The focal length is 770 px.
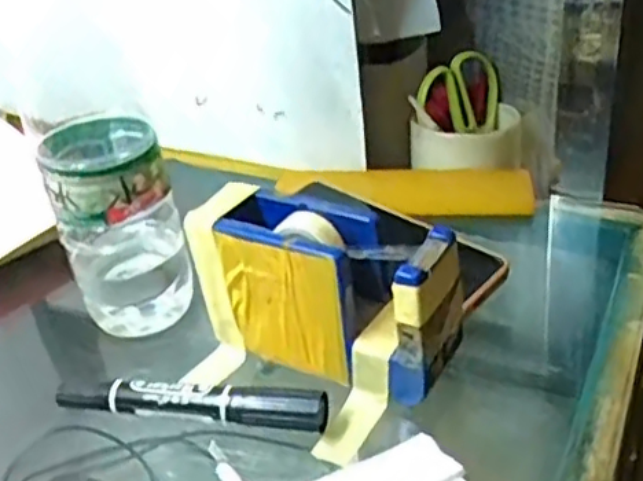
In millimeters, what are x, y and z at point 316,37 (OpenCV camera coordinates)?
(-3, -143, 537)

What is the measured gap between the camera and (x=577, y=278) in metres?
0.560

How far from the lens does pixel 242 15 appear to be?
1.828ft

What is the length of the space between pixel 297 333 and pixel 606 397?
156mm

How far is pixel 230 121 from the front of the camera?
627 millimetres

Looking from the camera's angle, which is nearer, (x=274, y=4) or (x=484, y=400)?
(x=274, y=4)

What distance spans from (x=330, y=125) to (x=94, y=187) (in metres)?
0.228

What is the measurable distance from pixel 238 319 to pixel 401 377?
0.096 metres

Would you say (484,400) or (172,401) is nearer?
(172,401)

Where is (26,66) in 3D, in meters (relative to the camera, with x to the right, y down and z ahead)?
(-0.258, -0.152, 0.675)

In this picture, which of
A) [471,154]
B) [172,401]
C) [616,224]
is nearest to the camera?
[172,401]

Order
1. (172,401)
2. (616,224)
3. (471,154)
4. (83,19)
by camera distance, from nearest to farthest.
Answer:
(172,401) → (616,224) → (471,154) → (83,19)

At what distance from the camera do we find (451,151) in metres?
0.573

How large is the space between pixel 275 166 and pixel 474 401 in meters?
0.245

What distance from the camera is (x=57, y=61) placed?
0.663 meters

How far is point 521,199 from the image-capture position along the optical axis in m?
0.547

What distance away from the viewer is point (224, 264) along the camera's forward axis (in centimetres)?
39.7

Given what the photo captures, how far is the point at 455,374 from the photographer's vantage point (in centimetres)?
62.1

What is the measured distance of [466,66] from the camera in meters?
0.595

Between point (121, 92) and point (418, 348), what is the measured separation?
412 millimetres

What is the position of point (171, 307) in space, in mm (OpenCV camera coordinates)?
(-93, 41, 478)

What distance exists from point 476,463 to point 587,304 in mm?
145
